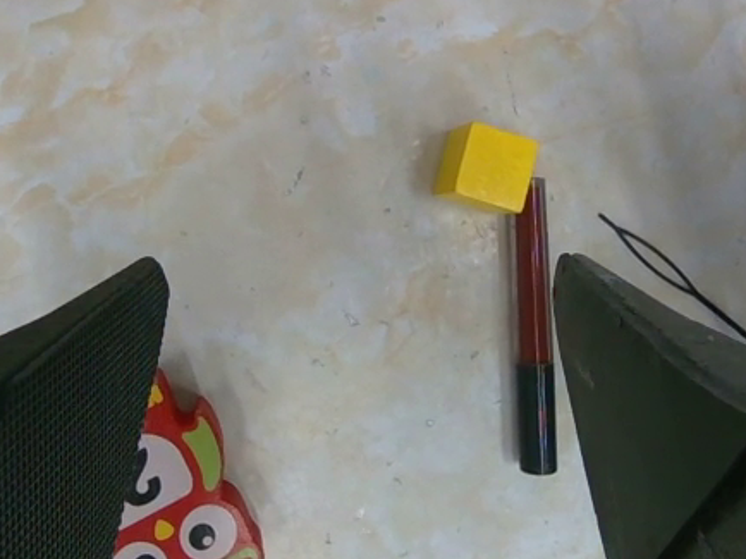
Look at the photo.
the yellow cube at pixel [485, 169] observed depth:
25 cm
the red owl toy depth estimate:
23 cm
the red owl toy at pixel [188, 528]–the yellow cube at pixel [485, 169] distance:
15 cm
